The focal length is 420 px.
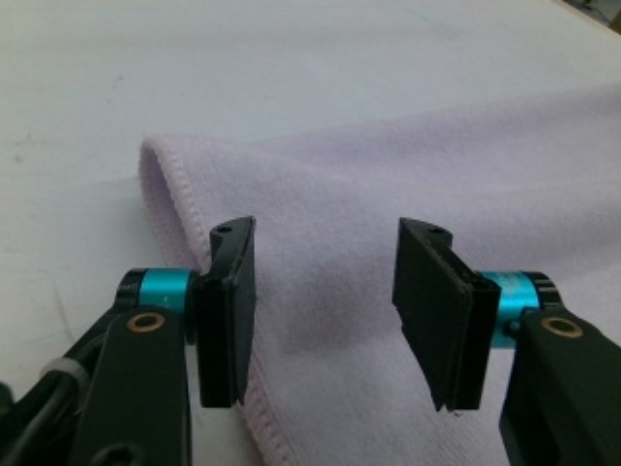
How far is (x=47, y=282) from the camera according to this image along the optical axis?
116 mm

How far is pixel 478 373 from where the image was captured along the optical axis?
7.4 centimetres

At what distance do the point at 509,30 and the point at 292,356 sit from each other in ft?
1.14

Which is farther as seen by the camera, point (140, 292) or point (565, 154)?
point (565, 154)

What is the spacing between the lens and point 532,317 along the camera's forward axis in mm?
72

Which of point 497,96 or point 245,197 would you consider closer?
point 245,197

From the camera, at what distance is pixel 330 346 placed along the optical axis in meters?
0.10

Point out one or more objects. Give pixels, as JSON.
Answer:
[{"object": "towel", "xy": [418, 185]}]

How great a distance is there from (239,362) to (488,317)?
4.4cm

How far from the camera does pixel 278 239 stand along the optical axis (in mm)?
108

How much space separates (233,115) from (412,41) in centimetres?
15.9

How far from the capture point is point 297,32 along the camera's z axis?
25.2cm

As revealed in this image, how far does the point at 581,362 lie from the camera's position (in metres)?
0.06

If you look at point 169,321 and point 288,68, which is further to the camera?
point 288,68

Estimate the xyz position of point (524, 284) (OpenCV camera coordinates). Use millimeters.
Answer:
(40, 10, 80)

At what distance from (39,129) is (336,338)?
135 millimetres

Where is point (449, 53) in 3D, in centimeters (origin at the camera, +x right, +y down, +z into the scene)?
(9.2, -11.9, 28.5)

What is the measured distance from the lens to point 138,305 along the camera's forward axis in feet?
0.24
